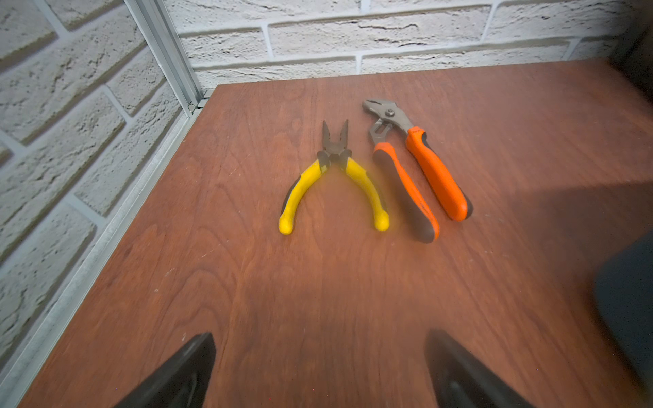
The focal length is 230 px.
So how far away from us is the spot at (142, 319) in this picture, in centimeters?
Roughly 17 centimeters

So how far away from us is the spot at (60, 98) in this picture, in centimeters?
Roughly 24 centimeters

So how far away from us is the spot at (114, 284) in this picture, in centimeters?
Roughly 19 centimeters

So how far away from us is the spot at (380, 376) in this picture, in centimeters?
Roughly 14 centimeters

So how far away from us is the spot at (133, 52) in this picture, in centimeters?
Roughly 32 centimeters

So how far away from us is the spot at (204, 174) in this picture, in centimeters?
Roughly 26 centimeters

